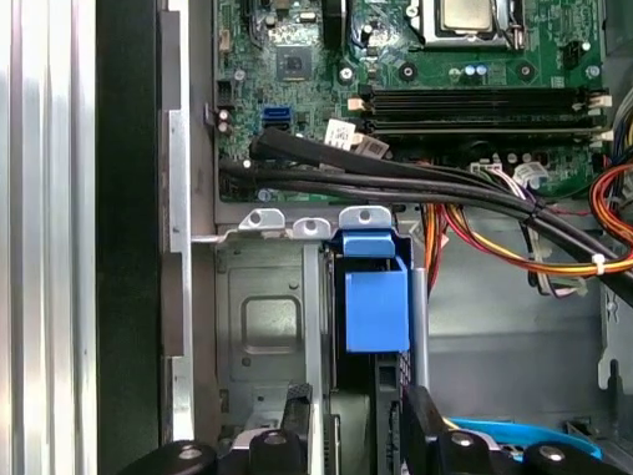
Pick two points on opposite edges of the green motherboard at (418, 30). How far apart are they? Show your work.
Real size ≈ 24.4 cm
Endpoints: (216, 33), (599, 29)
Apparent size = √((599 - 216)² + (33 - 29)²) = 383 px
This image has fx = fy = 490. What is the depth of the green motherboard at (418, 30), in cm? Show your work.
Distance = focal length · real size / apparent size = 490 · 24.4 / 383 = 31.2 cm
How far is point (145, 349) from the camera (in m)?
0.14
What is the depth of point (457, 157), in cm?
29.2
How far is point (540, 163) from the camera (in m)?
0.29
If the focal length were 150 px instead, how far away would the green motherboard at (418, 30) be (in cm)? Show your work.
Distance = focal length · real size / apparent size = 150 · 24.4 / 383 = 9.6 cm
